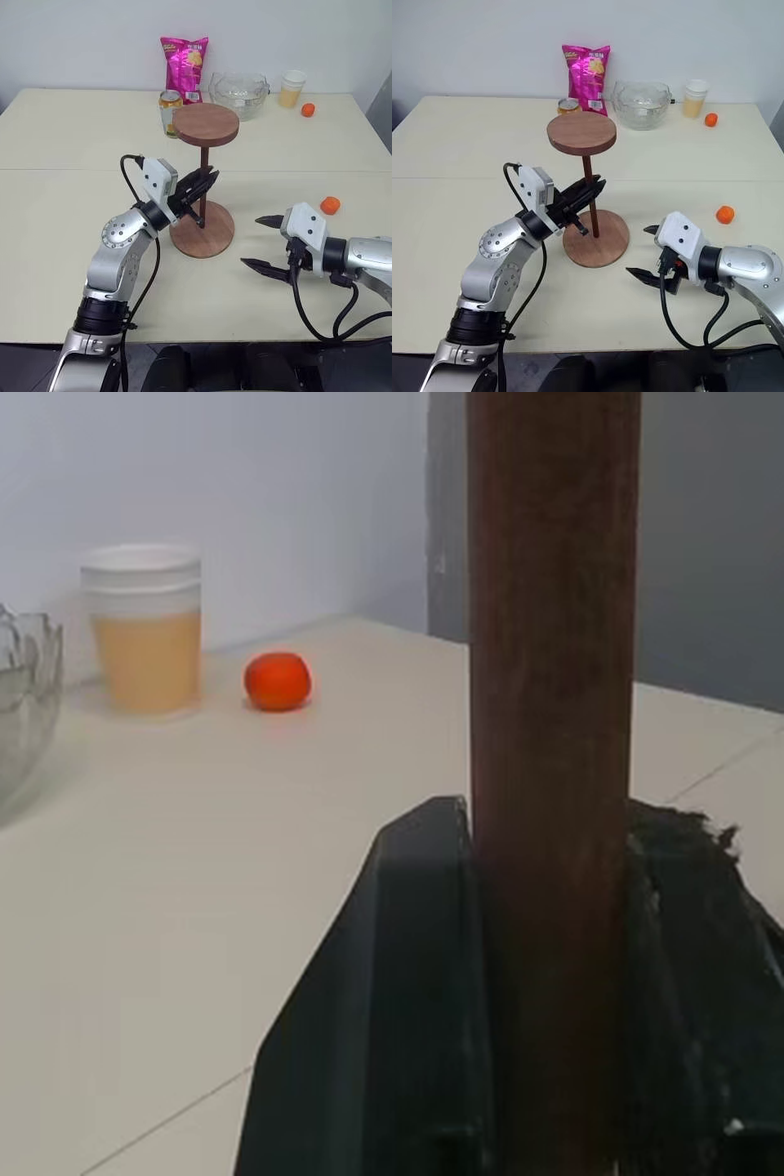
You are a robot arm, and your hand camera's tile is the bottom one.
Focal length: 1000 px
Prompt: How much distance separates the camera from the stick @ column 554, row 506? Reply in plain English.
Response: The camera is 66 mm from the stick @ column 554, row 506.

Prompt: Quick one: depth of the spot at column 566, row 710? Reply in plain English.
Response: Approximately 70 mm.

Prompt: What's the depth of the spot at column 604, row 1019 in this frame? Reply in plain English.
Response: It's about 78 mm away.

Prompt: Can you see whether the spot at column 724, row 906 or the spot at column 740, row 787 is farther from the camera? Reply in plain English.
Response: It's the spot at column 740, row 787.

